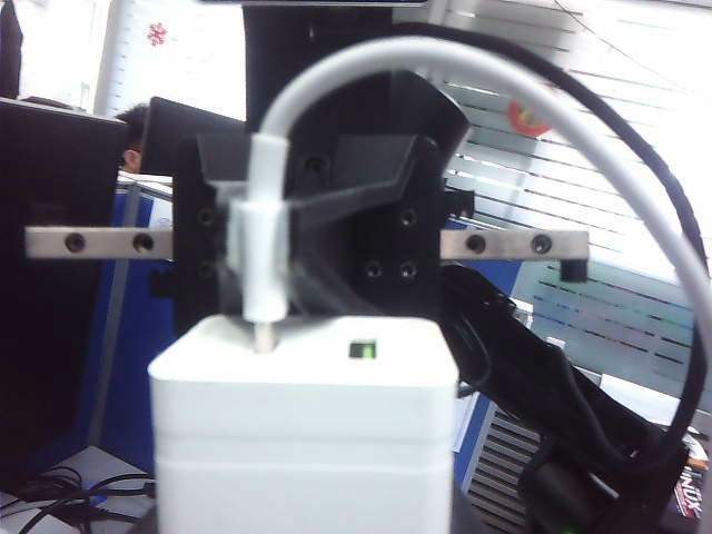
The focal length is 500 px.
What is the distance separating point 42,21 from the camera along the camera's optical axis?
2259 millimetres

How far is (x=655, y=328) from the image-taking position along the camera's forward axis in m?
1.651

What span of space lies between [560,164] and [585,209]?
17.7cm

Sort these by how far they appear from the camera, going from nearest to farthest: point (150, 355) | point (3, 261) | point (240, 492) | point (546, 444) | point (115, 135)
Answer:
point (240, 492) → point (546, 444) → point (3, 261) → point (115, 135) → point (150, 355)

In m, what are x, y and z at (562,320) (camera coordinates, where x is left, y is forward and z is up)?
(-0.673, 1.734, -0.180)

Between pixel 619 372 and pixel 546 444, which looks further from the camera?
pixel 619 372

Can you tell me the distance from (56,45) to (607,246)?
2447mm

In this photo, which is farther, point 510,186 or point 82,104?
point 82,104

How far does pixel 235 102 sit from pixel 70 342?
5.345 ft

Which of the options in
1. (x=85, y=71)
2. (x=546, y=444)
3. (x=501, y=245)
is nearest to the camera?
(x=501, y=245)

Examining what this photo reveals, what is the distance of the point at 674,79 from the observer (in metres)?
1.599

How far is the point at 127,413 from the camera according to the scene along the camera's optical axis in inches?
33.29

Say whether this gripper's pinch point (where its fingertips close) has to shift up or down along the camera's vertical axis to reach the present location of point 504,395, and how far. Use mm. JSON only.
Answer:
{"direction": "down", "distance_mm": 38}

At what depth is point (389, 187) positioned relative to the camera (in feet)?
0.454

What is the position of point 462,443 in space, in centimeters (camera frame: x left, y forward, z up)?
(-12.6, 66.3, -22.9)

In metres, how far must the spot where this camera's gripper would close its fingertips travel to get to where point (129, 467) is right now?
0.901

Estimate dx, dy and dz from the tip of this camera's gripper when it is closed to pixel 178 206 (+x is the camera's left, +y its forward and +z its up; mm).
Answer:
(47, 56, 56)

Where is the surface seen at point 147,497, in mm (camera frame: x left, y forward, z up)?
(38, 88, -40)

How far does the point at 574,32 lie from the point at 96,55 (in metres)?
1.893

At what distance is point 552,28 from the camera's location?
1.685 m

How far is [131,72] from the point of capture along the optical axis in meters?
2.081

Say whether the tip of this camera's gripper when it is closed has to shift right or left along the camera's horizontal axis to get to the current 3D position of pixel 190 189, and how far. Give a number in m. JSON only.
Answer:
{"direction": "left", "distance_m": 0.043}

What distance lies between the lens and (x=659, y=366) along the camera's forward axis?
1657mm

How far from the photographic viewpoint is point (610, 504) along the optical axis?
34.4 centimetres

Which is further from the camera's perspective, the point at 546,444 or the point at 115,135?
the point at 115,135

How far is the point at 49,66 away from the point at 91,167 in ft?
7.564

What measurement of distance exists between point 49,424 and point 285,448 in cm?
59.0
